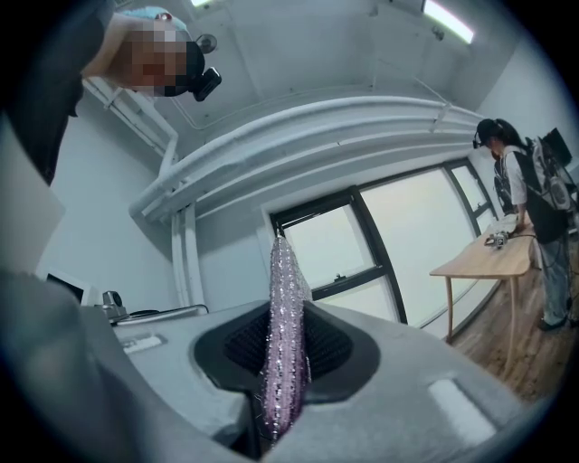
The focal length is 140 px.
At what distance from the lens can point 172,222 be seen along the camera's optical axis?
101.7 centimetres

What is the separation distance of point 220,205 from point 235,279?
2.327 ft

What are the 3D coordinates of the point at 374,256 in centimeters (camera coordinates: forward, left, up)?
(117.6, -79.7, -23.5)

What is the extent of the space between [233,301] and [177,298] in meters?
0.459

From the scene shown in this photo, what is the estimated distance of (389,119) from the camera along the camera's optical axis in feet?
2.598

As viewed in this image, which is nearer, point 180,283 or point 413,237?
point 180,283

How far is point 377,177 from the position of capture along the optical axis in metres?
1.266

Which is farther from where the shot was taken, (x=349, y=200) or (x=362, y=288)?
(x=349, y=200)

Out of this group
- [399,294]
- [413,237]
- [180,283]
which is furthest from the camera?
[413,237]

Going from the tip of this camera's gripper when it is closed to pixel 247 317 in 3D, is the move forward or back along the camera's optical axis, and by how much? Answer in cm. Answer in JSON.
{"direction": "back", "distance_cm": 3.7}

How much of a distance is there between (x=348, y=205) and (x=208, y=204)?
144.3cm

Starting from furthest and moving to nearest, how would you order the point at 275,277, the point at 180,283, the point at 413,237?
the point at 413,237 → the point at 180,283 → the point at 275,277

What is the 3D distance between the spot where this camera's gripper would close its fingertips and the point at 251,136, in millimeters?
907

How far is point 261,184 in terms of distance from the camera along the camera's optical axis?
119.4 centimetres

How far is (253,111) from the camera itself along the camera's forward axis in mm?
1293

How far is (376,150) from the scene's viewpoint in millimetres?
1094

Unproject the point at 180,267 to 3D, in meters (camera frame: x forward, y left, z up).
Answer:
(0.898, 0.883, -0.284)

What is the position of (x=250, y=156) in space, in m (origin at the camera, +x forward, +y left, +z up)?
(0.874, 0.289, 0.533)

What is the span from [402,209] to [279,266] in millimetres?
1688

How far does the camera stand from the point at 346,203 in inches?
51.67

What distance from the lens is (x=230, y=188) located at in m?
1.148

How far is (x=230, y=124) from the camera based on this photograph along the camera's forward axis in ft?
4.277

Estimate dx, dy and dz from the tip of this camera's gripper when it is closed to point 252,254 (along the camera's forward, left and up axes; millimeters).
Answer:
(946, 295, -128)

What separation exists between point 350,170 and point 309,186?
40.1 cm

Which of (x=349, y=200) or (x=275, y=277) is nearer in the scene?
(x=275, y=277)

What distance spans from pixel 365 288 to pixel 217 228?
149.5 centimetres

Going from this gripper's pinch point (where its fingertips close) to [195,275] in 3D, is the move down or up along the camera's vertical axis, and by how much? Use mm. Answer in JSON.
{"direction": "down", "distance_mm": 276}
